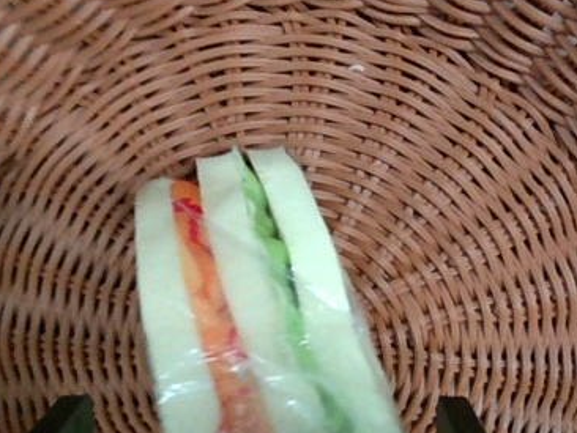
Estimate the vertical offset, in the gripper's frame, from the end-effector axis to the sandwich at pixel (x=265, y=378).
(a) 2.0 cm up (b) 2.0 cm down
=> a
